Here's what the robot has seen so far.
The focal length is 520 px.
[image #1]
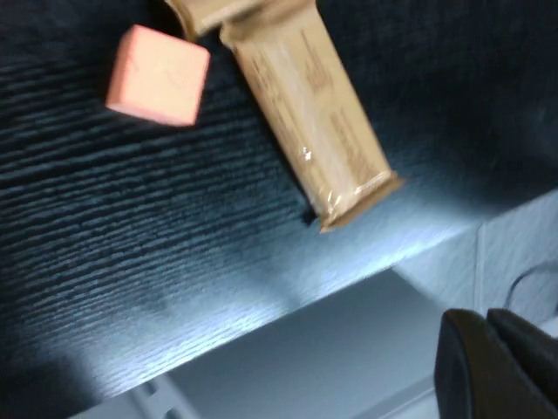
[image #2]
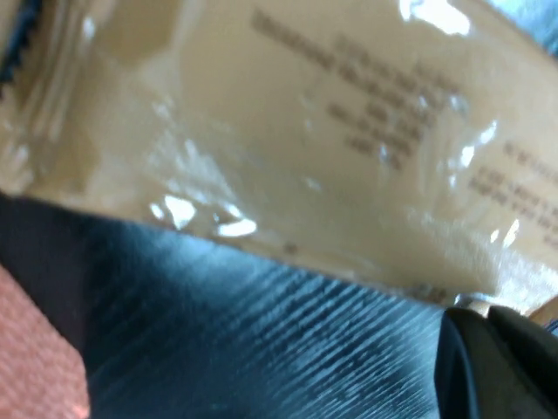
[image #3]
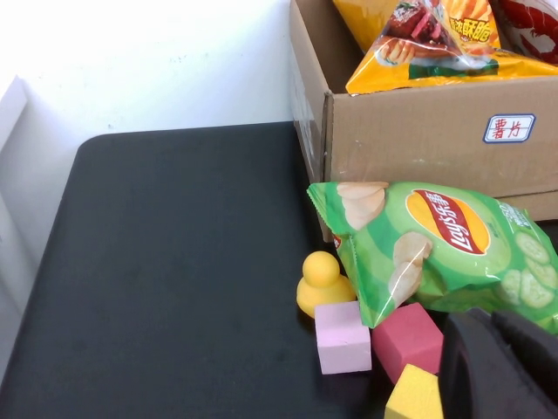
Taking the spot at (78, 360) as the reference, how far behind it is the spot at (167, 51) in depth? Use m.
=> 0.191 m
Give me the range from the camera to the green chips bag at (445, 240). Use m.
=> 0.360 m
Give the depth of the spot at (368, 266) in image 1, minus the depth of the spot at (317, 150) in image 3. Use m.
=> -0.093 m
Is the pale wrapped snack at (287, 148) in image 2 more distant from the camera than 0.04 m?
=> yes
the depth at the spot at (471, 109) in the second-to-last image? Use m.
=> 0.104 m
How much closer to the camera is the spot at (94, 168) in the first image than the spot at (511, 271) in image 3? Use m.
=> 0.107 m
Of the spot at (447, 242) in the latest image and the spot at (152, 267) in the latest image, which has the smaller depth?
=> the spot at (447, 242) in the latest image
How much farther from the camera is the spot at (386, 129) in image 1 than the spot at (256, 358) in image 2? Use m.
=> 0.208 m
